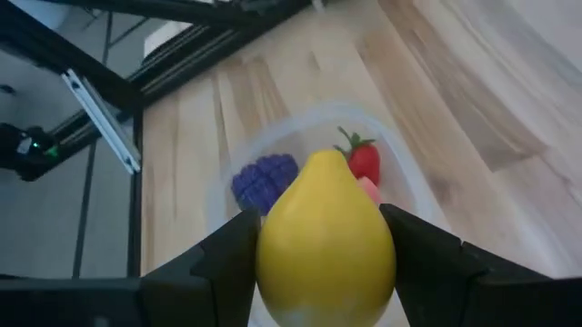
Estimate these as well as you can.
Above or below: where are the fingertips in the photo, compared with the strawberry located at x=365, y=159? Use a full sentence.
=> In the photo, the fingertips are below the strawberry located at x=365, y=159.
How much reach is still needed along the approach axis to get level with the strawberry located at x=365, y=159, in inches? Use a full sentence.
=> Projected onto the approach axis, the distance from the fingertips to the strawberry located at x=365, y=159 comes to 4.8in.
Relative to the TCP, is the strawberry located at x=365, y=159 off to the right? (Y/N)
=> Y.
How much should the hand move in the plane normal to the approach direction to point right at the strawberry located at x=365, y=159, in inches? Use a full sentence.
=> In the gripper frame, pointing the fingers straight at the strawberry located at x=365, y=159 calls for a shift of 1.8in to the right and 0.8in down.
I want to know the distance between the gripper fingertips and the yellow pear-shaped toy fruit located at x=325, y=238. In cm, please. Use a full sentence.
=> From the fingertips, the distance to the yellow pear-shaped toy fruit located at x=325, y=238 comes to 2.9cm.
